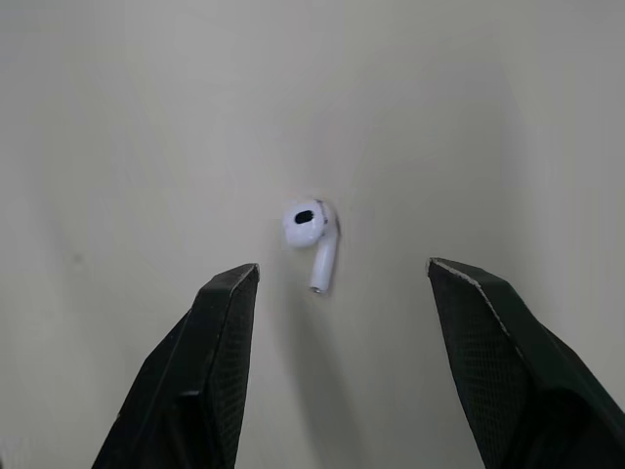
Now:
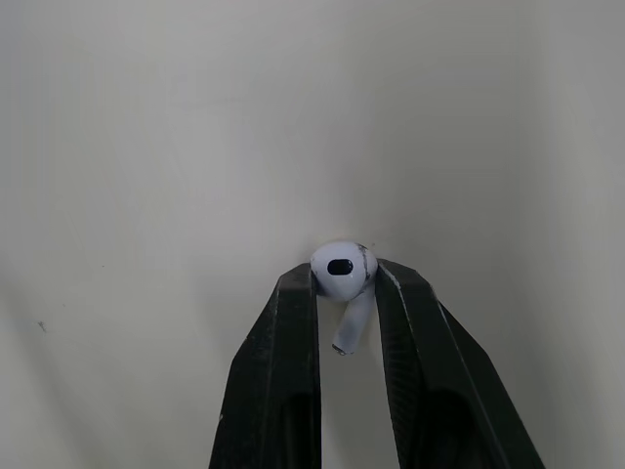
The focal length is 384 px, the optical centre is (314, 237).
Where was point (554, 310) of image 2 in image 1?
[496, 264]
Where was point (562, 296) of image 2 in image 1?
[502, 253]
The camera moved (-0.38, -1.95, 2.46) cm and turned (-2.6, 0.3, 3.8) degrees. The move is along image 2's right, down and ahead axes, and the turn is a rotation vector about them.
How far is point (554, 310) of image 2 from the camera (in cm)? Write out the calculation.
Same point in image 1: (496, 264)
Lens distortion: small
Corrected for the turn = (496, 264) rotated by (2.6, -0.3, -3.8) degrees = (494, 235)
Shift in y = 235 - 310 = -75 px
Pixels from centre = 235 - 237 = -2 px
Depth = (focal length * move down - pixels from centre * move ahead) / shift = (384 * (-1.95) - (-2) * 2.46) / (-75) = (-748.8 - (-4.92)) / (-75) = -743.88 / (-75) = 9.9 cm
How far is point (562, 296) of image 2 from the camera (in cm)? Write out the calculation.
Same point in image 1: (502, 253)
Lens distortion: small
Corrected for the turn = (502, 253) rotated by (2.6, -0.3, -3.8) degrees = (500, 223)
Shift in y = 223 - 296 = -73 px
Pixels from centre = 223 - 237 = -14 px
Depth = (focal length * move down - pixels from centre * move ahead) / shift = (384 * (-1.95) - (-14) * 2.46) / (-73) = (-748.8 - (-34.44)) / (-73) = -714.36 / (-73) = 9.8 cm
